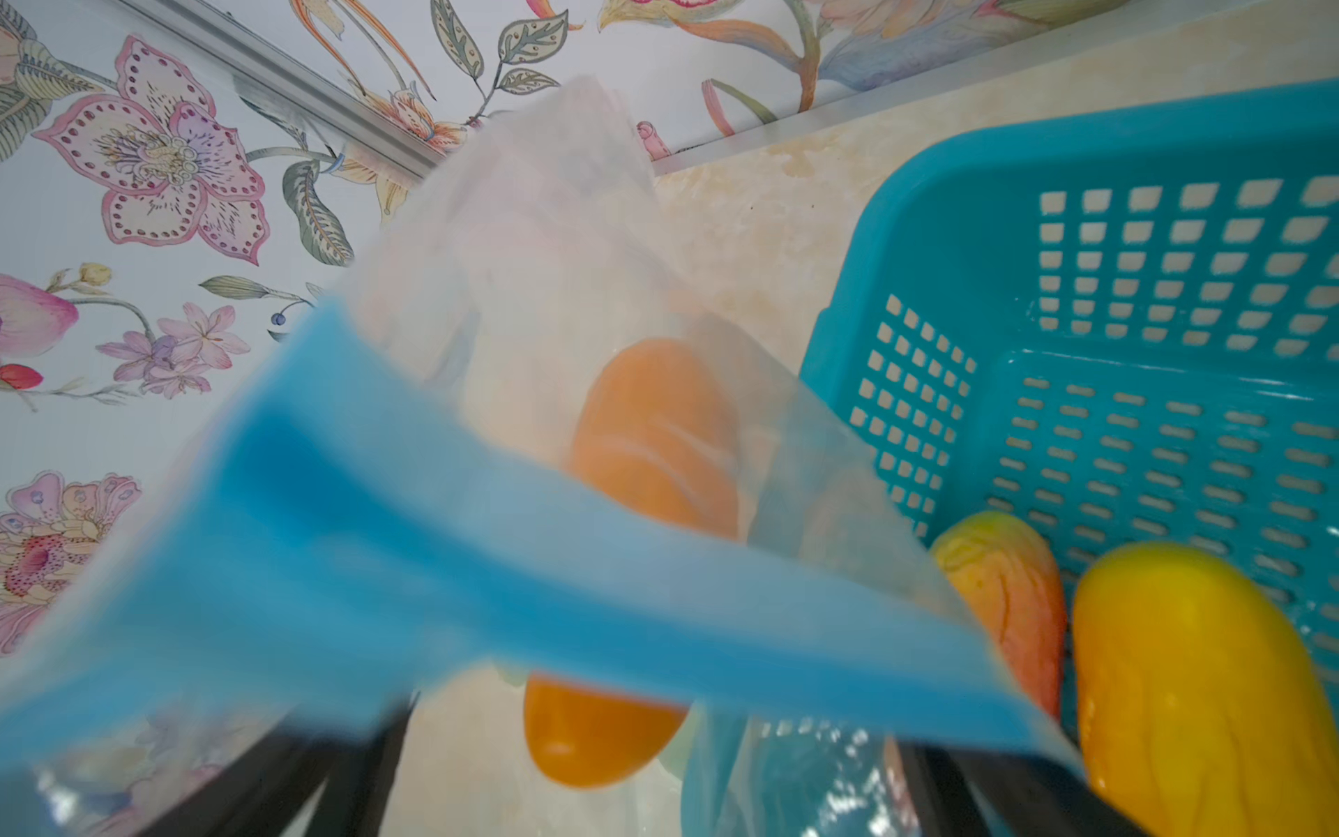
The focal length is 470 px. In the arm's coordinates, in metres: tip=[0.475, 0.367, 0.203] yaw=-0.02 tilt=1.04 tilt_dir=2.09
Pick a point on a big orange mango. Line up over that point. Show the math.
Big orange mango: pixel (1206, 722)
Spot straight below the gripper: (902, 630)
Gap right in the image ≈ 0.086 m
Gap up in the image ≈ -0.015 m
Image right, in the arm's axes = (cos(yaw), sin(yaw)) = (cos(-0.02), sin(-0.02)) = (1.000, -0.020)
Image up, in the arm's axes = (-sin(yaw), cos(yaw)) = (0.020, 1.000)
Move = gap right · image right + gap up · image up = 0.086 · (1.000, -0.020) + (-0.015) · (0.020, 1.000) = (0.086, -0.017) m
Target = tip + move = (0.475, 0.367) + (0.086, -0.017) = (0.561, 0.350) m
Distance to move = √(0.086² + (-0.017)²) = 0.088 m
Lined up before the move (within 0.02 m)? 0.088 ≥ 0.02, so no
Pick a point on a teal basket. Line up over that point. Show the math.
Teal basket: pixel (1071, 356)
Spot straight below the gripper: (902, 630)
Gap right in the image ≈ 0.087 m
Gap up in the image ≈ 0.105 m
Image right, in the arm's axes = (cos(yaw), sin(yaw)) = (cos(-0.02), sin(-0.02)) = (1.000, -0.020)
Image up, in the arm's axes = (-sin(yaw), cos(yaw)) = (0.020, 1.000)
Move = gap right · image right + gap up · image up = 0.087 · (1.000, -0.020) + 0.105 · (0.020, 1.000) = (0.089, 0.103) m
Target = tip + move = (0.475, 0.367) + (0.089, 0.103) = (0.564, 0.470) m
Distance to move = √(0.089² + 0.103²) = 0.136 m
Lined up before the move (within 0.02 m)? 0.136 ≥ 0.02, so no
